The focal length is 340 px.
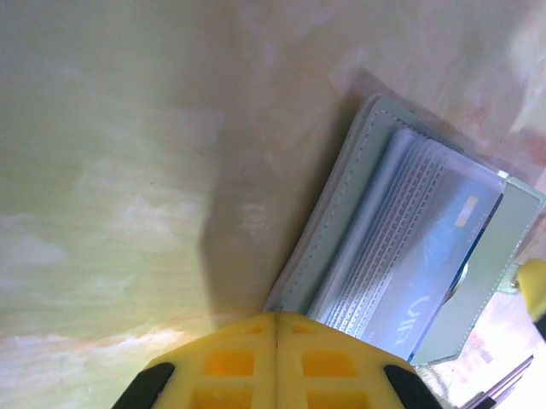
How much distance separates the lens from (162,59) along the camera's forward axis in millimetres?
53

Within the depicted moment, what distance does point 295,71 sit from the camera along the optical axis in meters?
0.068

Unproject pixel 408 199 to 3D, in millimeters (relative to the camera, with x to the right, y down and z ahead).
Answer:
(38, -1, 93)

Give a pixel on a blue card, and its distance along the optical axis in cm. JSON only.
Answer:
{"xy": [448, 247], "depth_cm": 11.4}

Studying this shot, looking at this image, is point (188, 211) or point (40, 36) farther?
point (188, 211)

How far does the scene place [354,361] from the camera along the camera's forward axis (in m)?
0.066

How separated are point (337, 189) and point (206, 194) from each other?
0.113ft

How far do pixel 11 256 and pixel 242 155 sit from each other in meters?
0.042

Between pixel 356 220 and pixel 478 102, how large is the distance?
0.067 meters

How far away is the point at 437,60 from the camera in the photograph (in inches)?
3.65

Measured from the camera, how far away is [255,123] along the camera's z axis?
67mm

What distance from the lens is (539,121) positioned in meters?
0.155

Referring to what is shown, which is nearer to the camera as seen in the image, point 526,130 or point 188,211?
point 188,211

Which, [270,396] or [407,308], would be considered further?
[407,308]

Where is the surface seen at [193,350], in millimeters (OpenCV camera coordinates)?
(-17, 31, 69)

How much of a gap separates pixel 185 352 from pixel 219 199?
32 mm

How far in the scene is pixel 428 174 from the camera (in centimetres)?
9.3

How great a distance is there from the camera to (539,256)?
0.277 m
